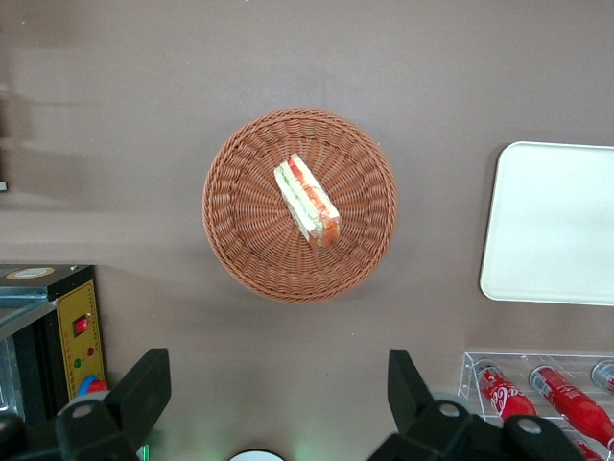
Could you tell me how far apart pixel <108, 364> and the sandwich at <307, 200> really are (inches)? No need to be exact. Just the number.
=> 19
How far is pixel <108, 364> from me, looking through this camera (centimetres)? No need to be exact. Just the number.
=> 67
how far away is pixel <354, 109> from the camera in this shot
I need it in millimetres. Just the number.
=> 584
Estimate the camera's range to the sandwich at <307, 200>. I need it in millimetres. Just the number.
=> 508
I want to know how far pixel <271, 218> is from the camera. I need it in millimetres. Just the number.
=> 608
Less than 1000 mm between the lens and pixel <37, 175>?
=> Yes.
